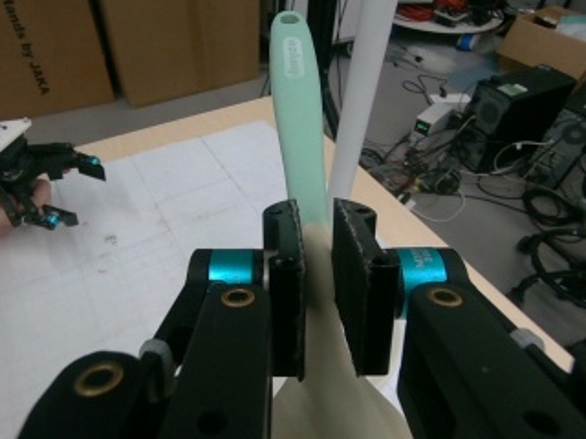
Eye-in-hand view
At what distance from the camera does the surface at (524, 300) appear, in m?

1.315m

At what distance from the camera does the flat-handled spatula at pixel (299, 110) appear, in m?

0.147m

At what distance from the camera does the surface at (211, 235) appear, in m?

0.560m

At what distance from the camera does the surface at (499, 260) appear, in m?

1.441m

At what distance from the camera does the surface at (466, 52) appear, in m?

2.629m

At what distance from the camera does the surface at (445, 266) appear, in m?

0.081m

